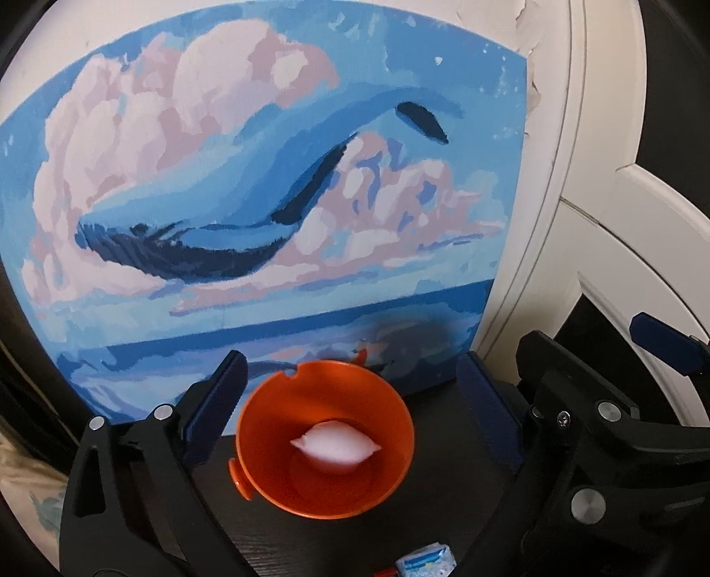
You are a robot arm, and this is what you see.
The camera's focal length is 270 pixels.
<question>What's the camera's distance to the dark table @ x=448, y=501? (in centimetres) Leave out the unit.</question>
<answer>21.8</answer>
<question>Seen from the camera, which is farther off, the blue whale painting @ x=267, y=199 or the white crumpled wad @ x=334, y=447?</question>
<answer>white crumpled wad</answer>
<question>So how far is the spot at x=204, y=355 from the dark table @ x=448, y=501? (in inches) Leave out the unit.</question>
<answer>11.6</answer>
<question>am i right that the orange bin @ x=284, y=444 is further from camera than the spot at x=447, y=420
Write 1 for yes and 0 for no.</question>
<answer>0</answer>
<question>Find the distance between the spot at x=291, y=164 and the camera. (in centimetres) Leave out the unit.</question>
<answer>14.7</answer>
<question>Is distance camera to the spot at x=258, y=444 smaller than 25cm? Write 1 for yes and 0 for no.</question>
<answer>1</answer>
